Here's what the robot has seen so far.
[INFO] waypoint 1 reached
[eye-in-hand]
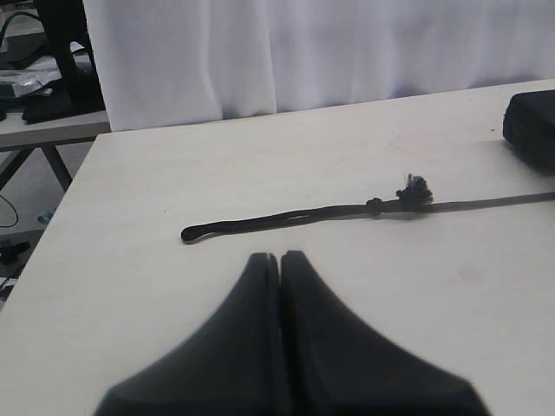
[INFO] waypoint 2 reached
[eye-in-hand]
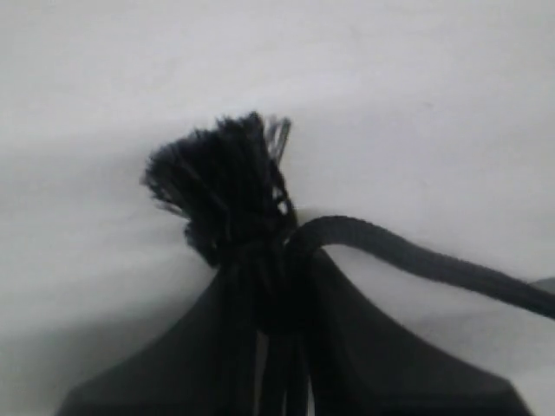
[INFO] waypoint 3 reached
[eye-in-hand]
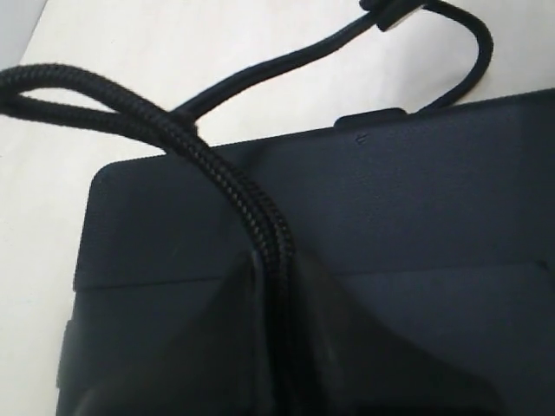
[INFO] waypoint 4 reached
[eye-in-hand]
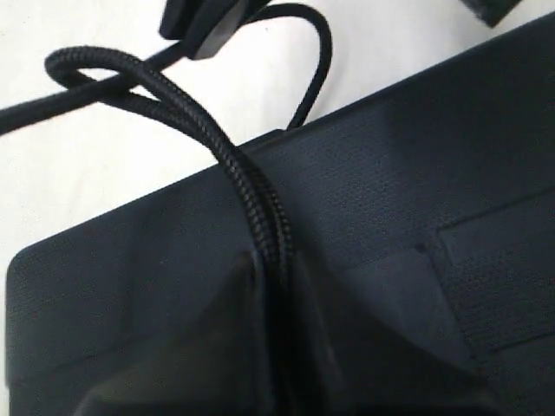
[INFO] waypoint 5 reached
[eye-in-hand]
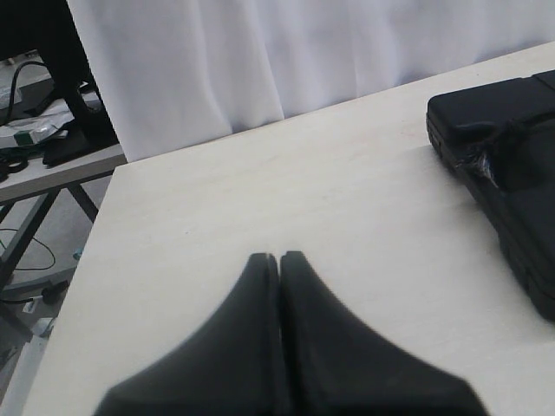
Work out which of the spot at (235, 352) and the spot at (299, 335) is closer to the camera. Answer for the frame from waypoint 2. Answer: The spot at (235, 352) is closer to the camera.
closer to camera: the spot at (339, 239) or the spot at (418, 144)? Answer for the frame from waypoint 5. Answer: The spot at (339, 239) is nearer the lens.
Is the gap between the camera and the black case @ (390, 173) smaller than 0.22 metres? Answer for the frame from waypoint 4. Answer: Yes.
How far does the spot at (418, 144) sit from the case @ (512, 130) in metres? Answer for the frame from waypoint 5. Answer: ~0.153 metres
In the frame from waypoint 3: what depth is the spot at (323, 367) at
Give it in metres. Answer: Around 0.062 metres.
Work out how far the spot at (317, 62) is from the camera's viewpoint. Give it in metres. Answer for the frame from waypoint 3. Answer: Maybe 0.278 metres.
